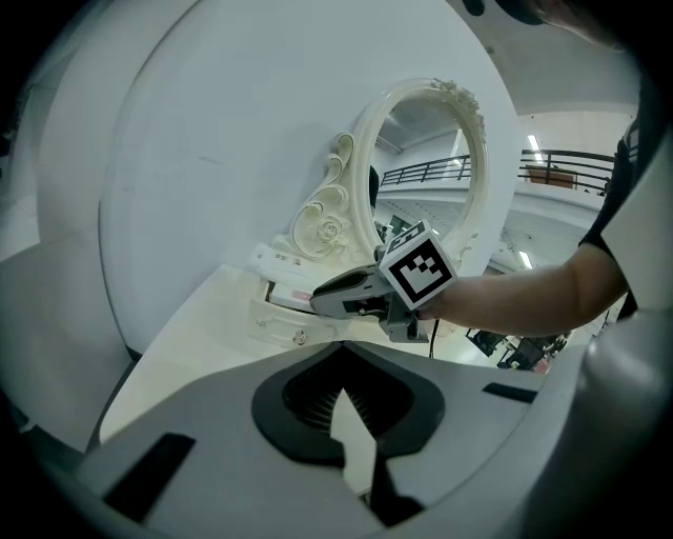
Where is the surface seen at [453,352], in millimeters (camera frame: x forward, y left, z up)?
(441, -404, -296)

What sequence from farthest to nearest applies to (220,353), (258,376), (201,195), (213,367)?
(201,195) → (220,353) → (213,367) → (258,376)

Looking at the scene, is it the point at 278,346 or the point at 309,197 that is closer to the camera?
the point at 278,346

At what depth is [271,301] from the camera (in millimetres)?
255

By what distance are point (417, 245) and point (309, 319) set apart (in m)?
0.19

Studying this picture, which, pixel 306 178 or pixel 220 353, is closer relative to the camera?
pixel 220 353

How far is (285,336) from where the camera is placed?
23.3 centimetres

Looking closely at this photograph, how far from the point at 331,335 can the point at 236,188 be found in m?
0.40

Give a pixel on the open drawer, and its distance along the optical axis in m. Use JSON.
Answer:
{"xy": [292, 331], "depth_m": 0.234}

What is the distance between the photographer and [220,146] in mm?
280

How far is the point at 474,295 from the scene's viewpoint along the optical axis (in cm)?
17.2

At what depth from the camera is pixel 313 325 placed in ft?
0.80

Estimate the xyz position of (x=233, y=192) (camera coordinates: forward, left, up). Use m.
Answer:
(0.332, 0.258, 0.187)

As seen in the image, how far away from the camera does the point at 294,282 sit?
0.29 meters

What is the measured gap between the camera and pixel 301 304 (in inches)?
10.39

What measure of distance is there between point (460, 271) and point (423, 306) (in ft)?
1.84

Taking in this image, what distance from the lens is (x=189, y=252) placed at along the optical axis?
350mm

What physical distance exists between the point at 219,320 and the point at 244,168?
0.34 meters
